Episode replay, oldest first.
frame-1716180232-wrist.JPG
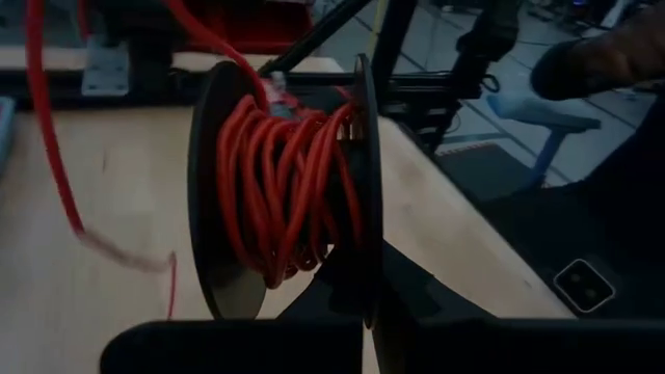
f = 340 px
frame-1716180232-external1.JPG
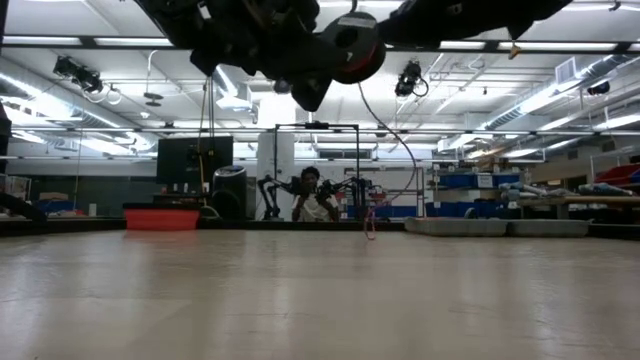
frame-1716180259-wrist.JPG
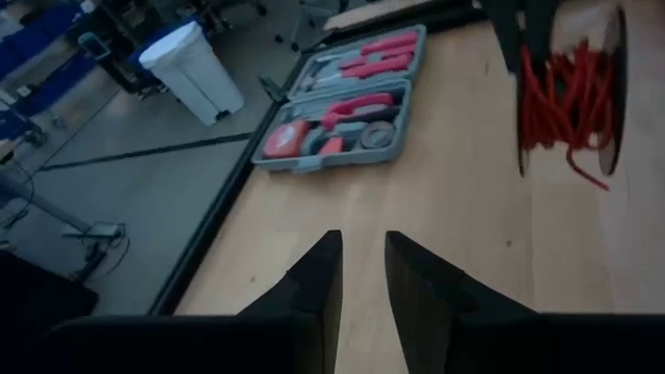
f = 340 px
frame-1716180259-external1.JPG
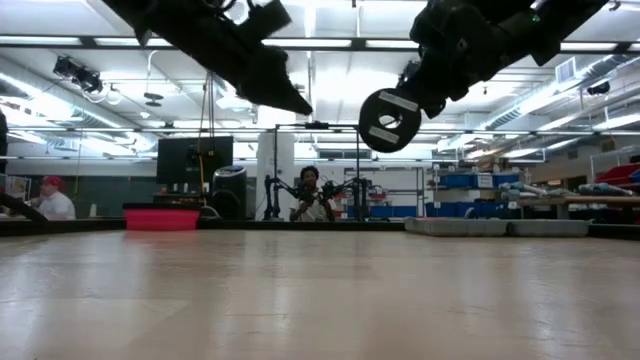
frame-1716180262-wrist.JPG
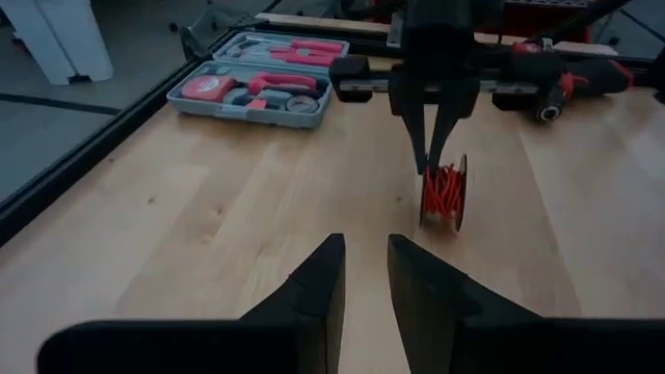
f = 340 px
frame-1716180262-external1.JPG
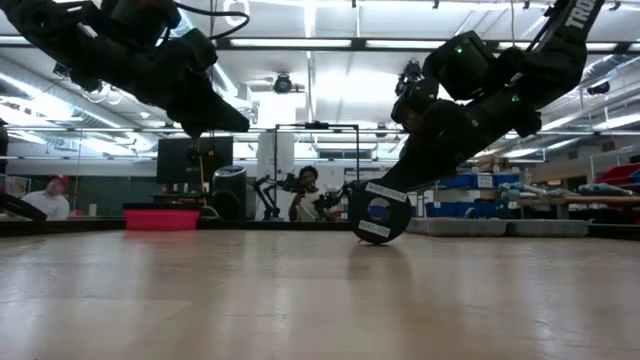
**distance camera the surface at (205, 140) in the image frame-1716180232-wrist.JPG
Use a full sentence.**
From where the picture was taken, the surface at (205, 140) in the image frame-1716180232-wrist.JPG is about 9.4 centimeters away.

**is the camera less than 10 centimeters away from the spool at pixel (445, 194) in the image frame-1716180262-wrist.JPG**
No

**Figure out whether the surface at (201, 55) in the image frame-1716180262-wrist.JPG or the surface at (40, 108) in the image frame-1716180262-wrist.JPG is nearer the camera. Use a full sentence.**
Between the surface at (40, 108) in the image frame-1716180262-wrist.JPG and the surface at (201, 55) in the image frame-1716180262-wrist.JPG, the one that comes first in depth is the surface at (201, 55) in the image frame-1716180262-wrist.JPG.

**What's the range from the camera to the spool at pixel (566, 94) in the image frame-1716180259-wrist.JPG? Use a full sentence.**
The camera sees the spool at pixel (566, 94) in the image frame-1716180259-wrist.JPG at a depth of 13.3 centimeters.

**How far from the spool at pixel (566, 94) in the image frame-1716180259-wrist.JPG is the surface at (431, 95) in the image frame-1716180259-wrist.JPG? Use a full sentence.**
The Euclidean distance from the surface at (431, 95) in the image frame-1716180259-wrist.JPG to the spool at pixel (566, 94) in the image frame-1716180259-wrist.JPG measures 29.6 centimeters.

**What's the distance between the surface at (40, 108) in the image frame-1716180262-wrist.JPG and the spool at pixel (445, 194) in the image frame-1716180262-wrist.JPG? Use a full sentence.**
The distance of the surface at (40, 108) in the image frame-1716180262-wrist.JPG from the spool at pixel (445, 194) in the image frame-1716180262-wrist.JPG is about 245.5 centimeters.

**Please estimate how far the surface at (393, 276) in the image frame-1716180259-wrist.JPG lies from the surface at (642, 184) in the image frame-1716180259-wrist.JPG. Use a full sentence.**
distance from the surface at (393, 276) in the image frame-1716180259-wrist.JPG to the surface at (642, 184) in the image frame-1716180259-wrist.JPG is roughly 26.3 centimeters

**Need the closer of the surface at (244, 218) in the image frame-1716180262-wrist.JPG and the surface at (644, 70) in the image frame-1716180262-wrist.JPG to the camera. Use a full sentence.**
Of the surface at (244, 218) in the image frame-1716180262-wrist.JPG and the surface at (644, 70) in the image frame-1716180262-wrist.JPG, the camera is closer to the surface at (244, 218) in the image frame-1716180262-wrist.JPG.

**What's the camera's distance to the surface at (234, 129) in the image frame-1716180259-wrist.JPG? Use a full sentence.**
The camera is separated from the surface at (234, 129) in the image frame-1716180259-wrist.JPG by 237.9 centimeters.

